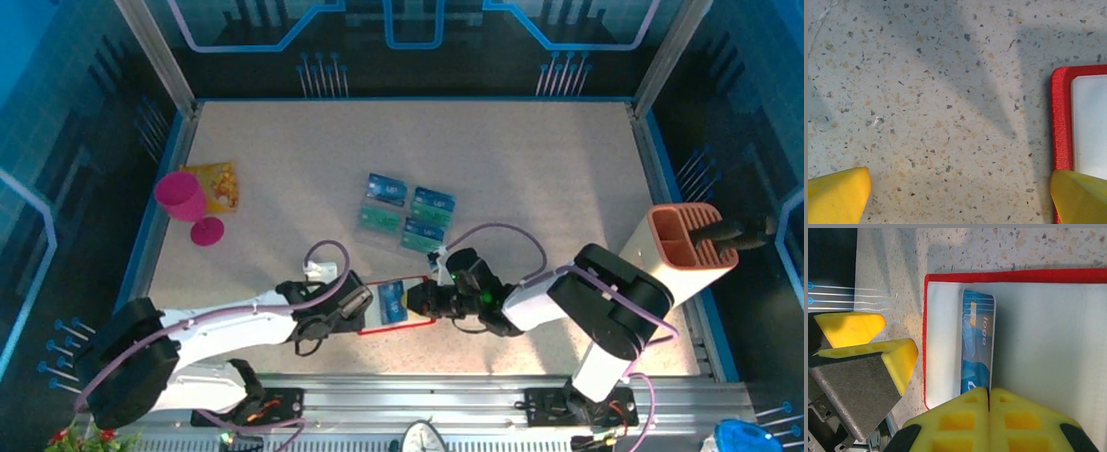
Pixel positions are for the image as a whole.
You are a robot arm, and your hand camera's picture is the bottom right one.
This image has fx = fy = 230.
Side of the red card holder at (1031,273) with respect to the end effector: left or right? right
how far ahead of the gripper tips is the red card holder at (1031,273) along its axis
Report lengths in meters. 0.022 meters
